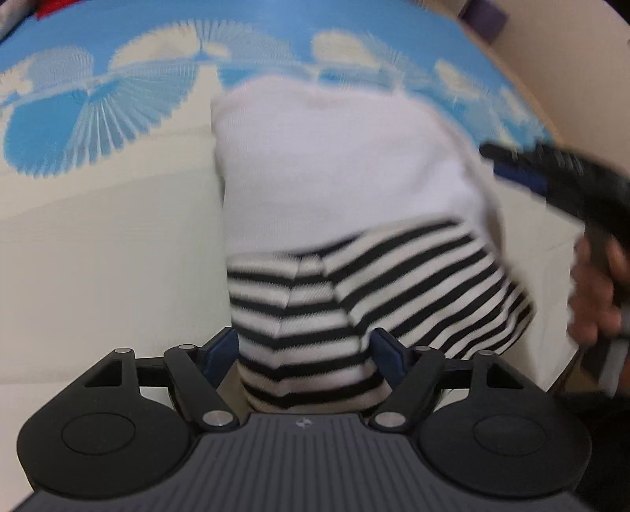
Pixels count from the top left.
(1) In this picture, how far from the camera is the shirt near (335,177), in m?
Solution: Close to 0.162 meters.
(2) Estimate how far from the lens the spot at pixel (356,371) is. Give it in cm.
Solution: About 13.8 centimeters.
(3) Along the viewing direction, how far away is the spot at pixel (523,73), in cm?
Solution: Around 85.3 centimeters.
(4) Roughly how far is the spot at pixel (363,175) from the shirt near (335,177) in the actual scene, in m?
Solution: They're about 0.019 meters apart.
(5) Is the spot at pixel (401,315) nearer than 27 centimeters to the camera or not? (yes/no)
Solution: yes
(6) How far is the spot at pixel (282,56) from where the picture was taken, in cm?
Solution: It's roughly 35.0 centimeters from the lens.
